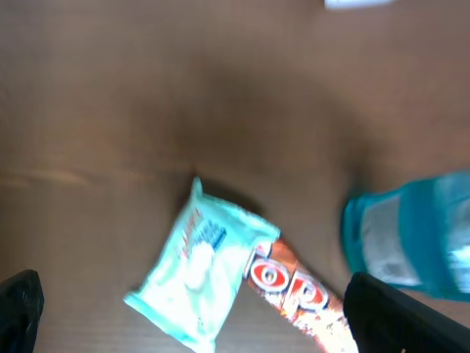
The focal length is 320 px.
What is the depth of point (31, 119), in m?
0.332
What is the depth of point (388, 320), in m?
0.075
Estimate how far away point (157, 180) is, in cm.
30.9
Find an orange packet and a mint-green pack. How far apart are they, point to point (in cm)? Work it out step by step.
Orange packet: at (277, 276), depth ≈ 26.2 cm
Mint-green pack: at (183, 298), depth ≈ 26.0 cm
Offset across the image ≈ 8.0 cm
Depth offset = 26.2 - 26.0 = 0.2 cm
Straight-line distance = √(offset across the image² + depth offset²) = √(8.0² + 0.2²) = 8.0 cm
